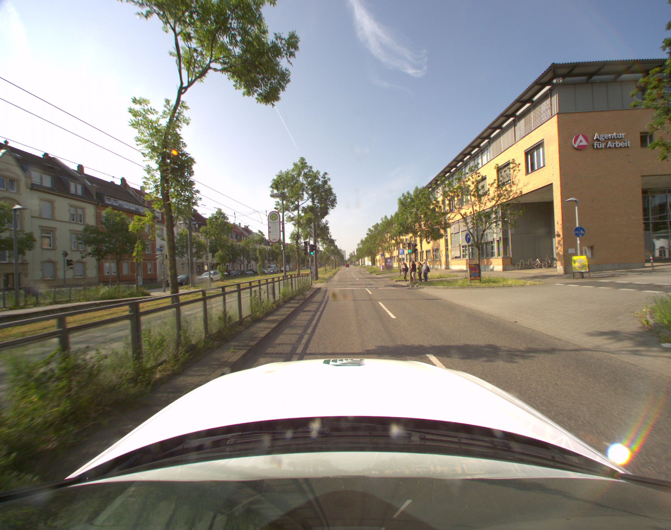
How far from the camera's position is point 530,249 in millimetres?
24187

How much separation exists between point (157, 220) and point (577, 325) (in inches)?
2340

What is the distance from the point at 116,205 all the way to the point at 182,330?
48746mm

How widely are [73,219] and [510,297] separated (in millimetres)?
51329

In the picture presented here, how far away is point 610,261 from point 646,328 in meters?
17.7

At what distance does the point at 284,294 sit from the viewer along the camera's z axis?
9498mm

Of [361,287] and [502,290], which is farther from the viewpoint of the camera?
[361,287]

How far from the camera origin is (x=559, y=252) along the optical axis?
17.9m

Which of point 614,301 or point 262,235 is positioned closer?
point 614,301

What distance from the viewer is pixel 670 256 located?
20852mm

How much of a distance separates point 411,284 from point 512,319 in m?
10.3

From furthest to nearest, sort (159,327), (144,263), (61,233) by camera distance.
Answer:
(144,263)
(61,233)
(159,327)

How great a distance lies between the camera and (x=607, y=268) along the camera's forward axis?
1739 centimetres

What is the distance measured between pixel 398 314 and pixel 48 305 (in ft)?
55.2

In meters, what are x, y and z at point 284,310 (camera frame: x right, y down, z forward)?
(-1.76, 1.48, 7.98)

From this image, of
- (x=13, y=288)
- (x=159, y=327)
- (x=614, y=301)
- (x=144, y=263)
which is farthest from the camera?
(x=144, y=263)

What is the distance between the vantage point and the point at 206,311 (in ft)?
14.1

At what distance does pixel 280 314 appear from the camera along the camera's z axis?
7359 mm

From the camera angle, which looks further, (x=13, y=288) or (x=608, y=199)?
(x=608, y=199)

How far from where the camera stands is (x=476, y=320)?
6.71 meters

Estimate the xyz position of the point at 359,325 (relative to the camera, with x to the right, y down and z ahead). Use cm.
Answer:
(49, 155, 639)

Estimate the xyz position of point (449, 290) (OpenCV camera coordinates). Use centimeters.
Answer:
(589, 144, 1355)

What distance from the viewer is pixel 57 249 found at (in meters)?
30.5
